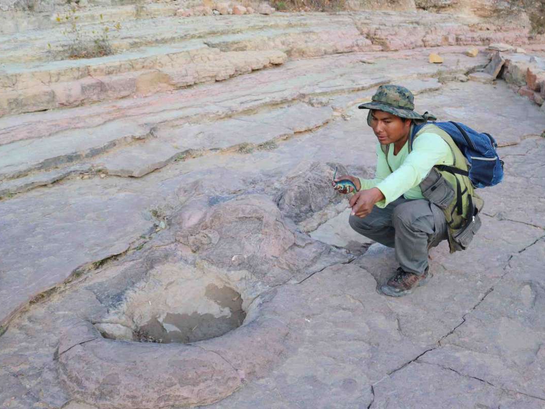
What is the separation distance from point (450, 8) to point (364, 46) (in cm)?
382

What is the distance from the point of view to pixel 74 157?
412 centimetres

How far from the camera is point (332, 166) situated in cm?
386

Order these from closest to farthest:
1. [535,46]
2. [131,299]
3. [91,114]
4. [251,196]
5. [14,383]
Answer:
1. [14,383]
2. [131,299]
3. [251,196]
4. [91,114]
5. [535,46]

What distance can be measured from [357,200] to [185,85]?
441 cm

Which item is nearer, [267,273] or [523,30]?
[267,273]

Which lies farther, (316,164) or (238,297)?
(316,164)

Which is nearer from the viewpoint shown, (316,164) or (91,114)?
(316,164)

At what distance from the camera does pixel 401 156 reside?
2.46m

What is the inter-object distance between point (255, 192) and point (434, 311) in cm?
156

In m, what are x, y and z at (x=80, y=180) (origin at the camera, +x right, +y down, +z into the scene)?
(-1.50, -0.19, 3.90)

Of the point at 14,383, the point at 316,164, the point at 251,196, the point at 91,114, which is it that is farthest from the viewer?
the point at 91,114

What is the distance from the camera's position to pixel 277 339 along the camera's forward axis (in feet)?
7.33

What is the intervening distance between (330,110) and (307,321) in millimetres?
3507

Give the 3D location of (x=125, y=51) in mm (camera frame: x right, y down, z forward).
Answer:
(-1869, -1945, 6341)

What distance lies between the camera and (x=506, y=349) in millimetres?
2180

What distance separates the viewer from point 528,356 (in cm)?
213

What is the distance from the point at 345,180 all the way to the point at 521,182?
2.44 m

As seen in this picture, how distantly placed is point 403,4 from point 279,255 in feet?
31.0

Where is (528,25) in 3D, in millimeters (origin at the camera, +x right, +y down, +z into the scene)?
(5513, -3849, 10509)

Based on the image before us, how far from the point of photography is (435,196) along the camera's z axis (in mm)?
2386

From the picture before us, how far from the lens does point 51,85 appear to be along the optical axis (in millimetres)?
5321

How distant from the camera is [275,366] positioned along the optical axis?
212cm
